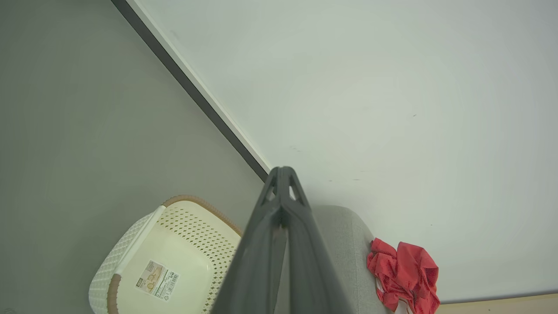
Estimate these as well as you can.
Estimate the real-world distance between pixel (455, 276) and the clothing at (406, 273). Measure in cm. 89.9 cm
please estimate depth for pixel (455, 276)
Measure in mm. 1103 mm
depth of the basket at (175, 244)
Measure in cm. 49.6 cm
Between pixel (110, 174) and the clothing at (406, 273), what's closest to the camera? pixel (110, 174)
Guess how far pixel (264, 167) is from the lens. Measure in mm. 801 mm
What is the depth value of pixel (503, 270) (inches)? 39.9 in
